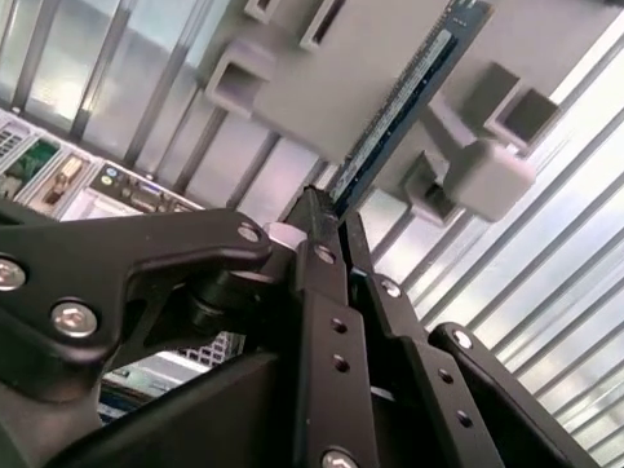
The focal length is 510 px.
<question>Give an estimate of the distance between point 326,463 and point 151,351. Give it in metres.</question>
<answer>0.051 metres</answer>
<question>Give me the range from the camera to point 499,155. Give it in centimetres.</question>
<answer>21.8 centimetres</answer>
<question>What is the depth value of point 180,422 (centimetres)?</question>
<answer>6.9 centimetres</answer>
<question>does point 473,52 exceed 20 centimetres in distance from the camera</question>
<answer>yes</answer>
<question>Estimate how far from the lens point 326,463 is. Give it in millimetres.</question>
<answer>65 millimetres</answer>
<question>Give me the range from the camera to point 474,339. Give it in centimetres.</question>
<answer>12.5 centimetres</answer>
